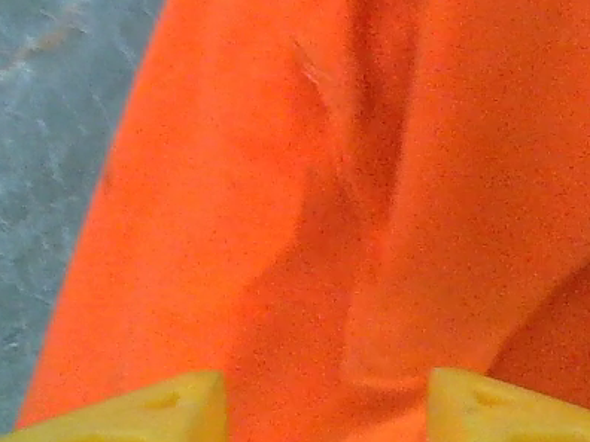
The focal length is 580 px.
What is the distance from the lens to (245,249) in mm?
144

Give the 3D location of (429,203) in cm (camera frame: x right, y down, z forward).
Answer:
(2.7, -0.4, 11.4)

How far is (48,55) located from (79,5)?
0.071ft

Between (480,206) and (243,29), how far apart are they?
0.07 m

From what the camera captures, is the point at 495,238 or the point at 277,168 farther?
the point at 277,168

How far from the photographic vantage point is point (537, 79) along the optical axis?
10.7cm

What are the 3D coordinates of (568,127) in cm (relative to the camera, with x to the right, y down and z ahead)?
(5.2, -1.8, 10.7)

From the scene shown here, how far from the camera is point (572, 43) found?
10.5 cm

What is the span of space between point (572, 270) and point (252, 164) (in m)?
0.07

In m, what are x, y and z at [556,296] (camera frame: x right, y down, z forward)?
(0.052, 0.015, 0.115)

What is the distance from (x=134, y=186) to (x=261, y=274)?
51mm

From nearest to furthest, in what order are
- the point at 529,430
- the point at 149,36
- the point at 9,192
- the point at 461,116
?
the point at 529,430, the point at 461,116, the point at 149,36, the point at 9,192

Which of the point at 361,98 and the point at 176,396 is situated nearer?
the point at 176,396

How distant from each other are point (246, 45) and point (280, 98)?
0.053 ft

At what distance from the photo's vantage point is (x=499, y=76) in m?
0.11

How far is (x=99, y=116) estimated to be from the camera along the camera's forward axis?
0.605 feet

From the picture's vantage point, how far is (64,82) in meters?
0.19

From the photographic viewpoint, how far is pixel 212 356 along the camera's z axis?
15.0cm

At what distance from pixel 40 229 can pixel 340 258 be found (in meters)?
0.12

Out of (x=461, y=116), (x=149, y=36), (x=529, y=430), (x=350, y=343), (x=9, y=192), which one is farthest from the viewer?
(x=9, y=192)

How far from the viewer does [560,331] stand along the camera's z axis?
11.5 centimetres

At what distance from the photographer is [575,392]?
0.375ft

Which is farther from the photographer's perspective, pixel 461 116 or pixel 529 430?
pixel 461 116
